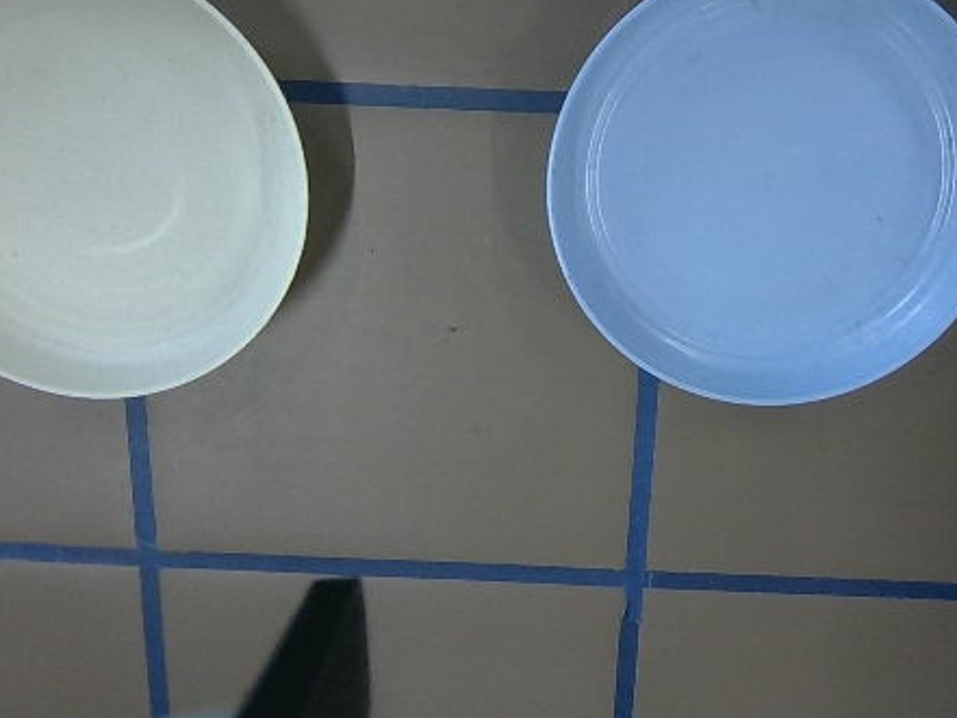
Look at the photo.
how do i move the hand so it points straight at the blue plate at (782, 176), left/right and up/down
Answer in cm.
right: 7.2, up: 5.6
What lateral and vertical jog brings the TCP onto the line toward the white plate at (79, 168)? Answer in cm.
left: 24.5, up: 6.0
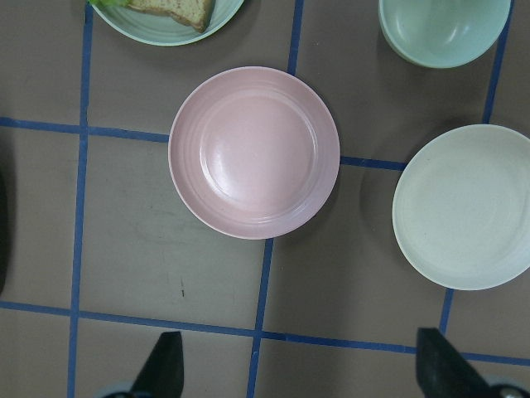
how do i move the hand so it points straight at the white plate at (464, 208), left/right and up/down
Answer in cm.
right: 23.4, up: 1.4
What lateral and vertical jog brings the TCP onto the line toward the pink plate at (253, 152)? Answer in cm.
left: 2.9, up: 8.3
